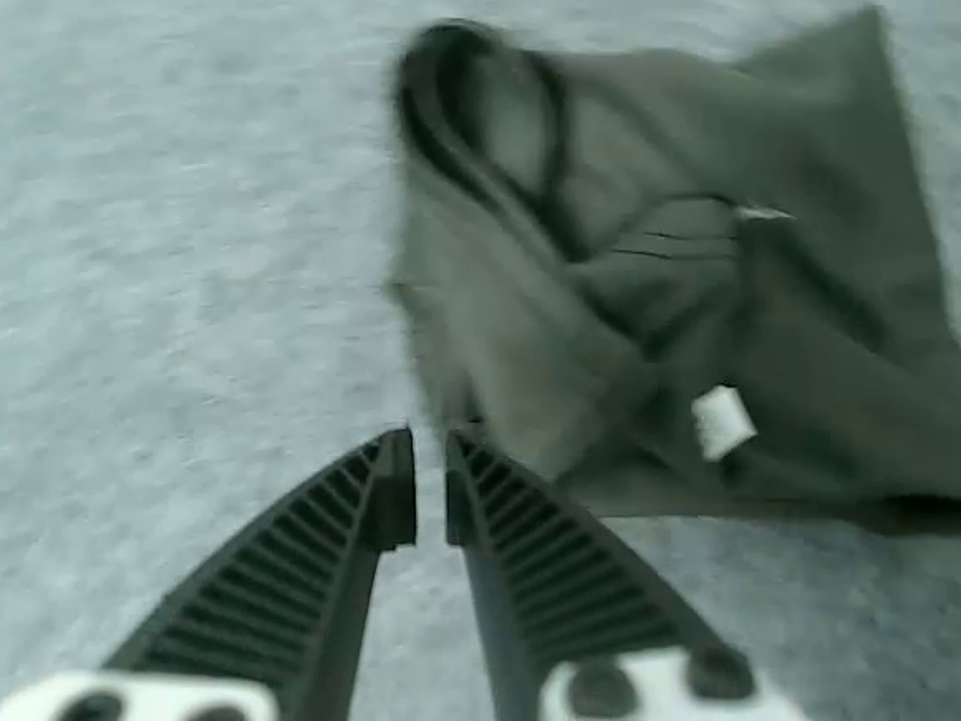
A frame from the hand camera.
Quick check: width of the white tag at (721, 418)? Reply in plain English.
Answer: Width-wise, the white tag at (721, 418) comes in at 16 millimetres.
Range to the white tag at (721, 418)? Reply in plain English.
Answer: The depth of the white tag at (721, 418) is 224 millimetres.
